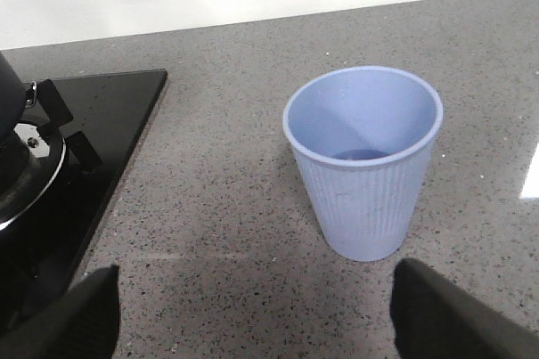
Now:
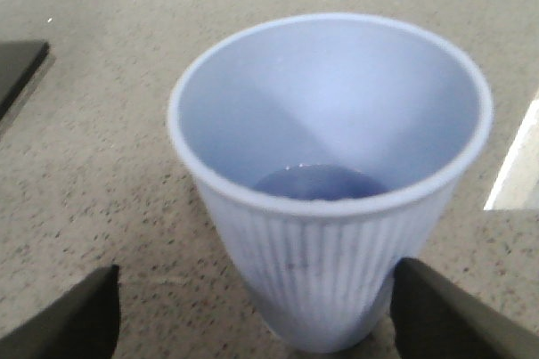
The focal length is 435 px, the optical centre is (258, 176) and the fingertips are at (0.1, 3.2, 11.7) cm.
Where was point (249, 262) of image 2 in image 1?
[317, 194]
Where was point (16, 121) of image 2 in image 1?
[154, 127]
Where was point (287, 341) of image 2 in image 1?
[345, 250]
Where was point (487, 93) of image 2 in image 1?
[440, 104]
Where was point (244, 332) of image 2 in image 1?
[319, 246]
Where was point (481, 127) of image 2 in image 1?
[438, 120]
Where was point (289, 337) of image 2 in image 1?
[343, 247]
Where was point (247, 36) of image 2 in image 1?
[322, 79]
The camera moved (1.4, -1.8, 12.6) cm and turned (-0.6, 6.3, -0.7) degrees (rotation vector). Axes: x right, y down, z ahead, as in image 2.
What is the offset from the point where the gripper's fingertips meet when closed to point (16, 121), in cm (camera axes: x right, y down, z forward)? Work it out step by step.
Same point in image 1: (154, 127)
Lens distortion: small
Without the rotation = (154, 127) rotated by (0.6, -6.3, 0.7) degrees = (102, 119)
Shift in x = 102 - 16 = 86 px
Pixels from centre = 102 - 258 = -156 px
Depth = (focal length * move right - pixels from centre * move ahead) / shift = (435 * 1.4 - (-156) * 12.6) / 86 = (609 - (-1965.6)) / 86 = 2574.6 / 86 = 29.9 cm
Right of the camera ≈ -16.4 cm
Down from the camera ≈ -3.7 cm
From the fingertips = (right, down, depth) - fingertips = (-16.4, -3.7, 29.9) - (0.1, 3.2, 11.7) = (-16.5, -6.9, 18.2) cm
Between the fingers? no
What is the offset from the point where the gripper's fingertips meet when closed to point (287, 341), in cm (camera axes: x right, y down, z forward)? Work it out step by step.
Same point in image 1: (345, 250)
Lens distortion: small
Without the rotation = (345, 250) rotated by (0.6, -6.3, 0.7) degrees = (295, 245)
Shift in y = 245 - 341 = -96 px
Pixels from centre = 245 - 176 = 69 px
Depth = (focal length * move down - pixels from centre * move ahead) / shift = (435 * (-1.8) - 69 * 12.6) / (-96) = (-783 - 869.4) / (-96) = -1652.4 / (-96) = 17.2 cm
Right of the camera = (x - centre x) * depth / focal length = (287 - 258) * 17.2 / 435 = 1.1 cm
Down from the camera = (y - centre y) * depth / focal length = (341 - 176) * 17.2 / 435 = 6.5 cm
From the fingertips = (right, down, depth) - fingertips = (1.1, 6.5, 17.2) - (0.1, 3.2, 11.7) = (1.0, 3.3, 5.5) cm
Between the fingers? no
